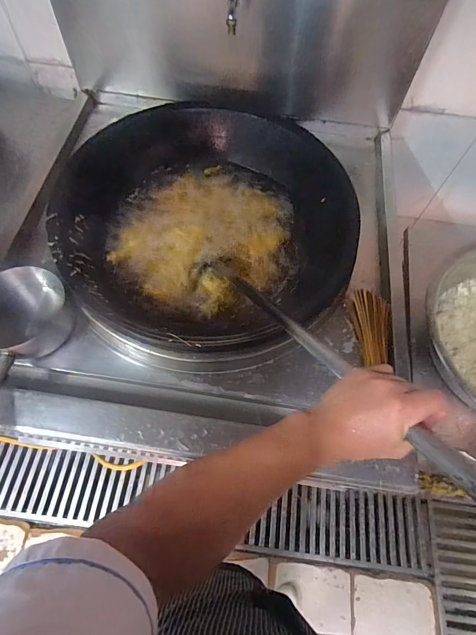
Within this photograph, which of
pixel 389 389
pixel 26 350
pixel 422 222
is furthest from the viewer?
pixel 422 222

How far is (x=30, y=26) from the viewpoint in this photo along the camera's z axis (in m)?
1.111

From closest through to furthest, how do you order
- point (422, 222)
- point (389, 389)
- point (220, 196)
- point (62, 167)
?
point (389, 389)
point (62, 167)
point (220, 196)
point (422, 222)

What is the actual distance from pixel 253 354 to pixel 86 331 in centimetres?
41.0

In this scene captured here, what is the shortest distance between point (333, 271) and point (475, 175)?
37.78 inches

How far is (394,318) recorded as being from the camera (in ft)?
2.771

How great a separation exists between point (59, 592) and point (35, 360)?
663mm

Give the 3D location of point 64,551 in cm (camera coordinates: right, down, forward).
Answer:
(-14.2, 19.1, 28.7)

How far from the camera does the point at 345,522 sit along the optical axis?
1.439 meters

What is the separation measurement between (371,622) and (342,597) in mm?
128

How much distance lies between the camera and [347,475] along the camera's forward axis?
26.59 inches

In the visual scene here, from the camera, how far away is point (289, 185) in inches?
42.43

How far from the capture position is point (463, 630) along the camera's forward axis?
133.2cm

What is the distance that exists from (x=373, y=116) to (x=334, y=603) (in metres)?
1.752

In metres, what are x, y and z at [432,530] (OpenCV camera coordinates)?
(0.801, 0.876, 1.447)

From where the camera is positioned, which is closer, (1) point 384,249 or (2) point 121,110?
(1) point 384,249

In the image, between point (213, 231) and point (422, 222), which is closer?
point (213, 231)

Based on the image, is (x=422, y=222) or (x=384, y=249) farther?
(x=422, y=222)

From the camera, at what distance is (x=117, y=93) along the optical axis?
1201mm

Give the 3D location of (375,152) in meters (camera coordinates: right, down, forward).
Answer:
(0.449, -0.540, 1.151)

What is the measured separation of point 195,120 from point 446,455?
109.4 cm

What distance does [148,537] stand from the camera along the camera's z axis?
0.326m

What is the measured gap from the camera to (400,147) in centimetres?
132.0
